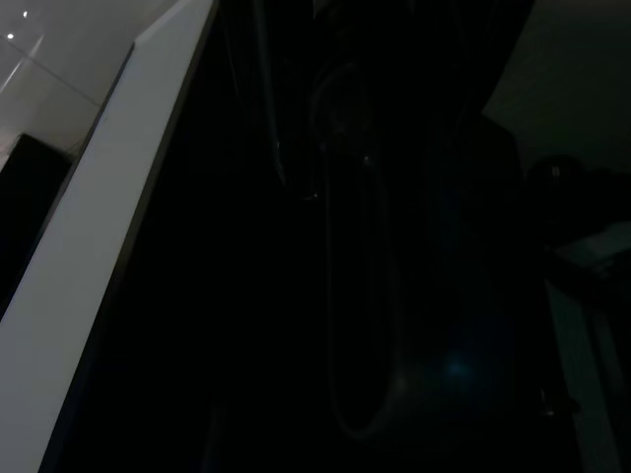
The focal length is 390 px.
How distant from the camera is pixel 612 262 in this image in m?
0.89

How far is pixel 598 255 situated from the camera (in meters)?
0.91

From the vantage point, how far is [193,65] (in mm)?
557

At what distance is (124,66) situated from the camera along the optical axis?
0.80 m

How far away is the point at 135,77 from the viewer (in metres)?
0.77

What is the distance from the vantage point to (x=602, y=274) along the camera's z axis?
0.89 metres

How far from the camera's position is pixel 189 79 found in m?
0.54
